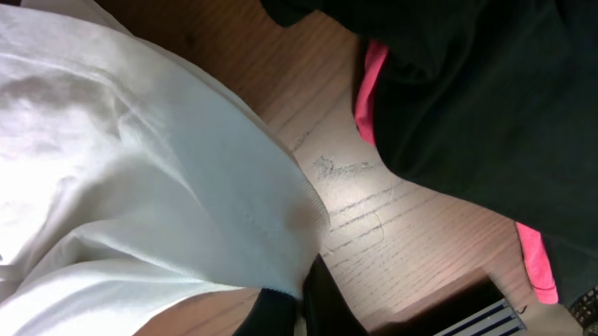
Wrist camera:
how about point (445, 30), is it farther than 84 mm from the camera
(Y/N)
Y
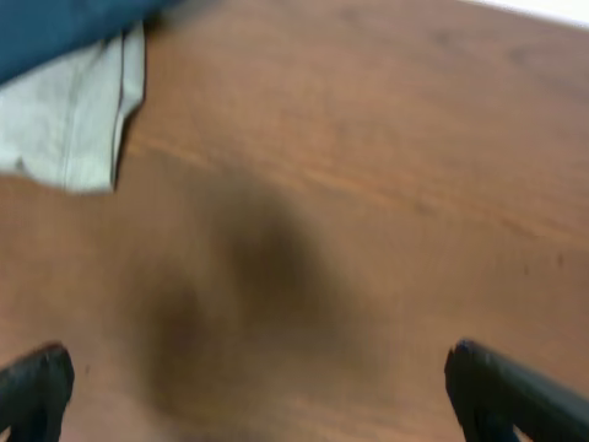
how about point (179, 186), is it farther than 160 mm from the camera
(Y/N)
Y
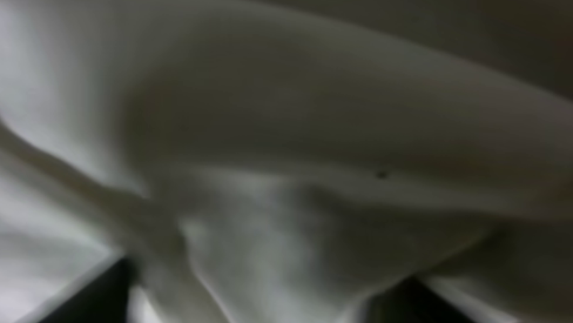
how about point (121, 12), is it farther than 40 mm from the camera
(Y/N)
Y
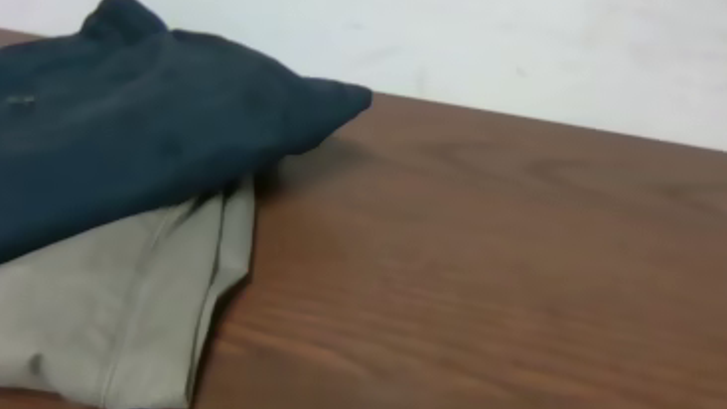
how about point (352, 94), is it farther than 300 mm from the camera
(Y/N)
Y
